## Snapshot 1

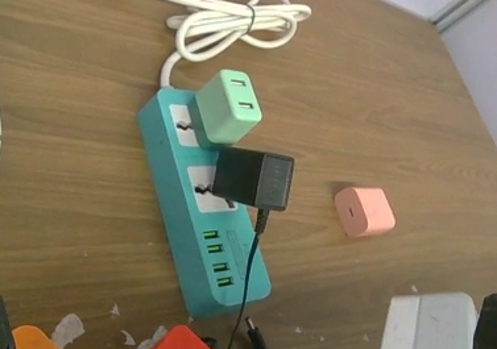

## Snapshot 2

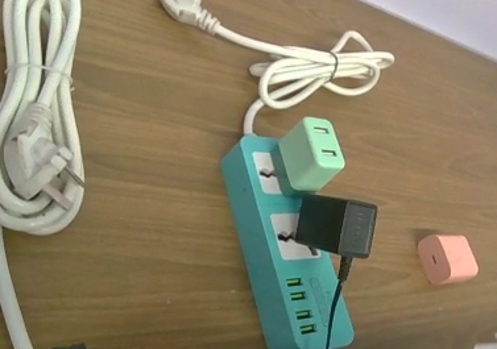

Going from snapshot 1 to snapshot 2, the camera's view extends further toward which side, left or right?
left
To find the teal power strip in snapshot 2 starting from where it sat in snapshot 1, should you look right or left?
right
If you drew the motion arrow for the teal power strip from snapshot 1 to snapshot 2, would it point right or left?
right
